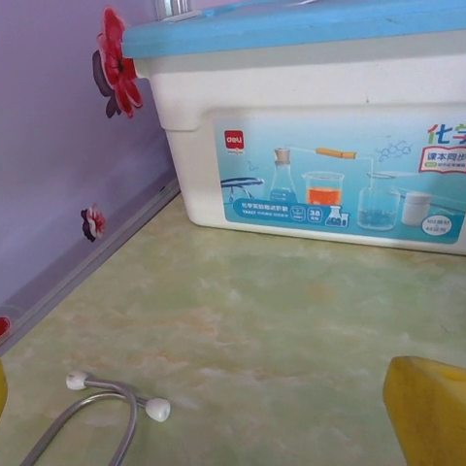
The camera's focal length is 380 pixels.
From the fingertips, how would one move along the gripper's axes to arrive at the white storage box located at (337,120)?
That's 9.7 cm to the right, 1.2 cm up and 19.9 cm forward.
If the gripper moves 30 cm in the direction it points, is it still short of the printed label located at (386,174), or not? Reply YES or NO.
NO
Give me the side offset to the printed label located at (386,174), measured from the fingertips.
For the printed label located at (386,174): 13.6 cm to the right.
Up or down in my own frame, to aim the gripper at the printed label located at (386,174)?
In the tool frame, pointing straight at the printed label located at (386,174) requires the gripper to move down.
